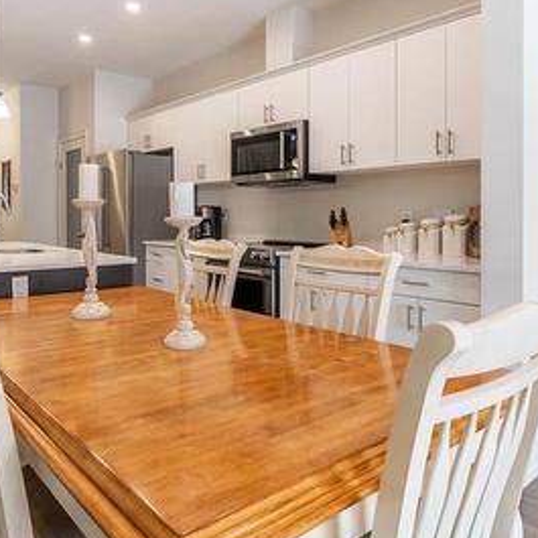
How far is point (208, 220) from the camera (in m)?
4.604
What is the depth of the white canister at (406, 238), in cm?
300.7
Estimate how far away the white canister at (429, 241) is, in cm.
289.6
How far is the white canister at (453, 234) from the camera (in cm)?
278.9
